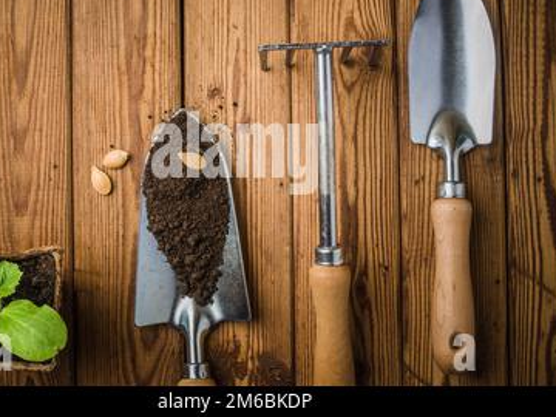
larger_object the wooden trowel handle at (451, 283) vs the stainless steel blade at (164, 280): the stainless steel blade
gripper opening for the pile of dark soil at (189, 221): 6 centimeters
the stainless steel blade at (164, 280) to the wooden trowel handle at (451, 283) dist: 21 centimeters
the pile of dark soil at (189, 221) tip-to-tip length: 14 centimeters
